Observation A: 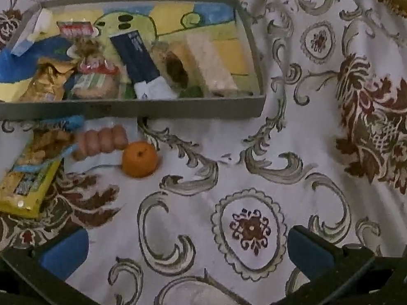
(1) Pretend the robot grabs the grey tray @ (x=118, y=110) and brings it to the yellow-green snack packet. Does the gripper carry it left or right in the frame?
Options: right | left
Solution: left
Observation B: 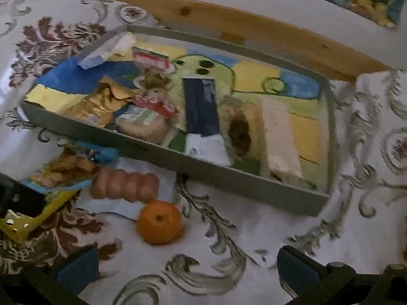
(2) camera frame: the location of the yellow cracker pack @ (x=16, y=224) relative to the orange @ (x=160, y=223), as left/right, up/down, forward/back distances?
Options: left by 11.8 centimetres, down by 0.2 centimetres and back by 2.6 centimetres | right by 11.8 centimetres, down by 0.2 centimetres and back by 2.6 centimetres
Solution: left by 11.8 centimetres, down by 0.2 centimetres and back by 2.6 centimetres
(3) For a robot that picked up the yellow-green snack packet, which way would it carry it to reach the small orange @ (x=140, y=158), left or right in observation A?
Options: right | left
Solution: right
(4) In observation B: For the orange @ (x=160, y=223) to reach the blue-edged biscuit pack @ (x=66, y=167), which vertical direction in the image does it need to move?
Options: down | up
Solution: up
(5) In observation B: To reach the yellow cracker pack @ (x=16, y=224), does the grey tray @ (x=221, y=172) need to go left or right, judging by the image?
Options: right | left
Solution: left
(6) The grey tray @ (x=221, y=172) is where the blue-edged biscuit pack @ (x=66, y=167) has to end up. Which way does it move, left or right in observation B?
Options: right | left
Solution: right
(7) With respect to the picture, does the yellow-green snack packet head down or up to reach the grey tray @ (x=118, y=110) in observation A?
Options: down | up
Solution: up
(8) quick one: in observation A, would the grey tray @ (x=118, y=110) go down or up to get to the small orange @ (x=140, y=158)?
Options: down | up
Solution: down
